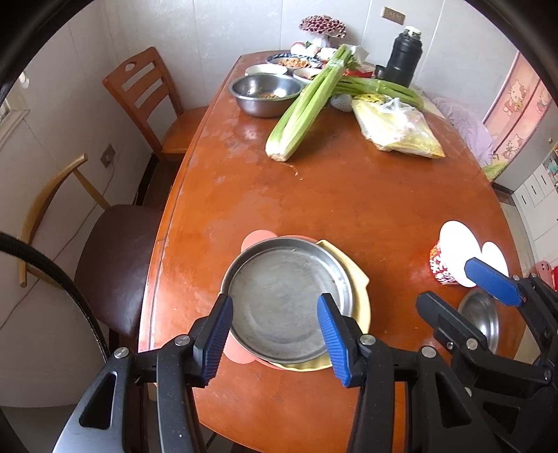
Depth-wise, which is further back, the pink plate at pixel (256, 237) or the round steel plate at pixel (282, 306)?
Answer:
The pink plate
Depth-wise, which is further back, the red-and-white bowl at pixel (450, 254) or the yellow plastic bag at pixel (394, 129)?
Answer:
The yellow plastic bag
Depth-wise, which is further back, the yellow plate at pixel (362, 299) or the steel mixing bowl at pixel (265, 94)?
Answer:
The steel mixing bowl
Depth-wise, which is further back, the brown wooden table at pixel (348, 209) or the spot at pixel (255, 390)?
Answer:
The brown wooden table at pixel (348, 209)
Depth-wise, which is further back, the spot at pixel (197, 282) or the spot at pixel (268, 346)?
Answer:
The spot at pixel (197, 282)
Depth-wise, which is further back, the spot at pixel (272, 273) or the spot at pixel (283, 169)?
Answer:
The spot at pixel (283, 169)
What's the depth of the spot at pixel (170, 162) in this frame? No need to be exact.
Answer:
897 mm
At what distance from the camera does the spot at pixel (163, 119) appear? No need to be exact.
Answer:
949 mm
